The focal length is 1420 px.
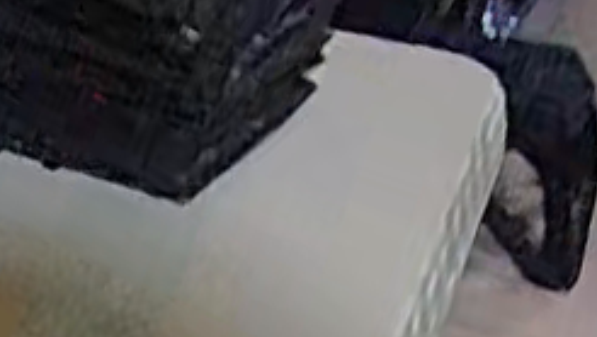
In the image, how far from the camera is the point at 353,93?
81.0cm

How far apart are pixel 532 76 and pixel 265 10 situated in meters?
1.36

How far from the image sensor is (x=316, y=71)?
2.521 feet

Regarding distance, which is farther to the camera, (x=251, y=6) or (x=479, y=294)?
(x=479, y=294)

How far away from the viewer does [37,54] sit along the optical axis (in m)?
0.68

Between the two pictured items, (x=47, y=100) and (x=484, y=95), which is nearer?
(x=47, y=100)

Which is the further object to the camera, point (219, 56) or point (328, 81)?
point (328, 81)

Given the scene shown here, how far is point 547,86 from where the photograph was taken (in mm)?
2020

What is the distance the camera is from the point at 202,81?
661 millimetres

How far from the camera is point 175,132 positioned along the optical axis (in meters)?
0.68

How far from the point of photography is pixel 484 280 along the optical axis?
1808mm

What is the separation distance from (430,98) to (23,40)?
24.5 centimetres

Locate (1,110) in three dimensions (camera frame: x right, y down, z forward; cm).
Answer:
(-15.1, -3.0, 72.0)

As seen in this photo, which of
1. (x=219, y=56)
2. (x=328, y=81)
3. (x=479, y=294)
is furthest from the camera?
(x=479, y=294)

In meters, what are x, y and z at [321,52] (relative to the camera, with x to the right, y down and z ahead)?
(0.012, -0.061, 0.758)

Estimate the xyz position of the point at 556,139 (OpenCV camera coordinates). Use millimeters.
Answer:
(340, -38, 1922)

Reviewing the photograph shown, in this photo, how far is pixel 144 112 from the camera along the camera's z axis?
0.68 m

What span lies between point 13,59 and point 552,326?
123.9 cm

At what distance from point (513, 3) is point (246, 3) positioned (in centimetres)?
159.1

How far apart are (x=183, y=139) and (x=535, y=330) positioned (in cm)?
119.5

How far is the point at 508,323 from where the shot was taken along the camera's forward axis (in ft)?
5.89

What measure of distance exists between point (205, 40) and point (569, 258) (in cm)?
132.6

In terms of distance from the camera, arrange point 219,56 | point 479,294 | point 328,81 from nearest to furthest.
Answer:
1. point 219,56
2. point 328,81
3. point 479,294
